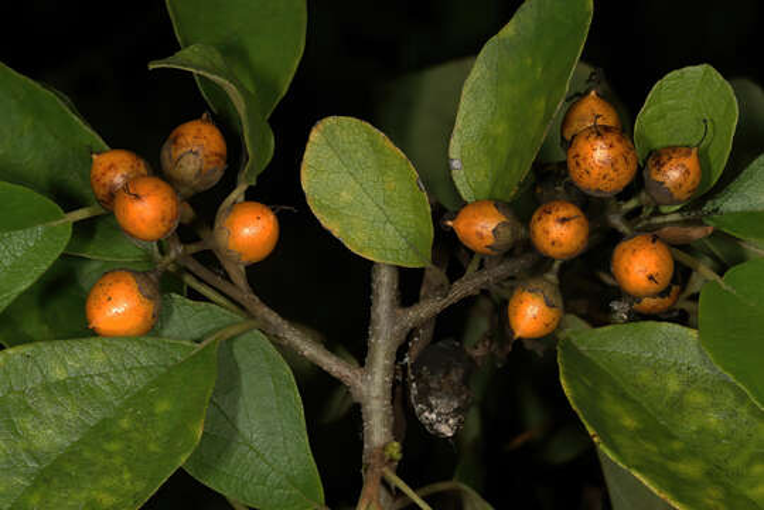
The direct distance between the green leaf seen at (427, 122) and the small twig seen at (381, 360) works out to 8.2 centimetres.
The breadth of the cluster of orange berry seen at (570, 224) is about 3.5 centimetres.
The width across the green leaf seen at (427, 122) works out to 1.5 centimetres.
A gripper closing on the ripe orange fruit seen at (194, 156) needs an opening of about 1.0 centimetres.
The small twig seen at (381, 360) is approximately 0.4 centimetres in width.
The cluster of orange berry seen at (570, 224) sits 22.0 centimetres from the camera.
